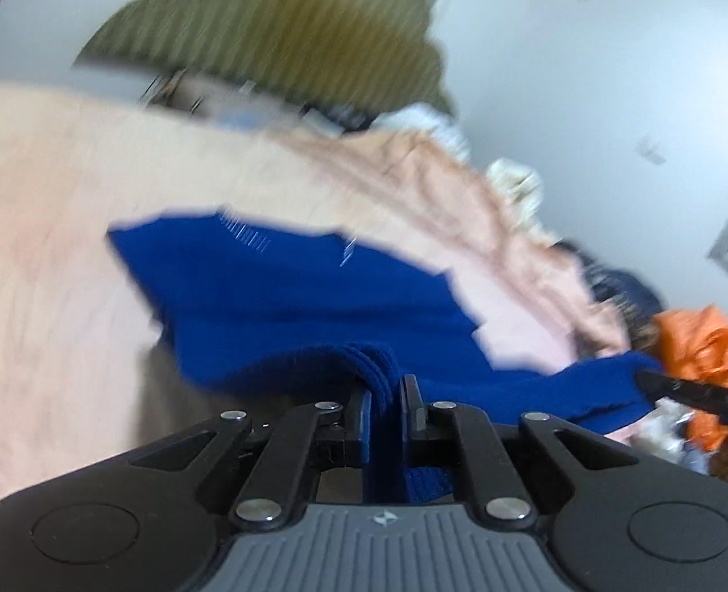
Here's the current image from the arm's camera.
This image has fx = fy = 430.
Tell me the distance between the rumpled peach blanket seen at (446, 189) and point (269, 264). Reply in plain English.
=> The distance separating the rumpled peach blanket seen at (446, 189) and point (269, 264) is roughly 684mm.
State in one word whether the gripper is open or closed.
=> Closed
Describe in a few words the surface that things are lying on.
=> A pale, cream-pink surface
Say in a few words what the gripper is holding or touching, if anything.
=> Blue fabric garment
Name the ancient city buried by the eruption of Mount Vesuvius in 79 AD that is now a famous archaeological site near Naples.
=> Pompeii
